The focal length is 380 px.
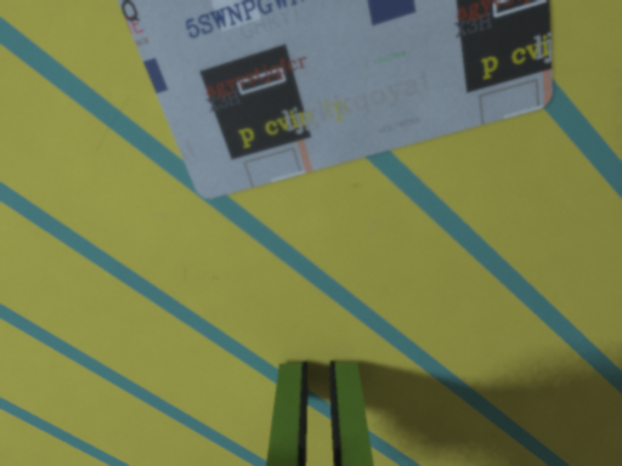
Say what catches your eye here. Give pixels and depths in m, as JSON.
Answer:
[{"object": "card", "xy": [332, 77], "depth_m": 0.084}]

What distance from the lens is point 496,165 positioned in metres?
0.09

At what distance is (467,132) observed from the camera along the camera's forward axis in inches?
3.50

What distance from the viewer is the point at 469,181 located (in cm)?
9.3

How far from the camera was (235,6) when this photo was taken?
7.9cm

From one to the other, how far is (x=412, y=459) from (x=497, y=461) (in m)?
0.03

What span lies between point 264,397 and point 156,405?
0.04m

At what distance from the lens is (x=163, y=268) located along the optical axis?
0.342 feet

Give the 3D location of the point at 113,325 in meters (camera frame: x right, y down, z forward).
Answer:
(-0.059, 0.028, 0.112)

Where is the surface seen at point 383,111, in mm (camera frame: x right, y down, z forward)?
(17, -28, 86)

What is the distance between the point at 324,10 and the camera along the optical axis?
7.9 cm

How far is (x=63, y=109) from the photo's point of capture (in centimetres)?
8.8

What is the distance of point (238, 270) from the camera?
104mm
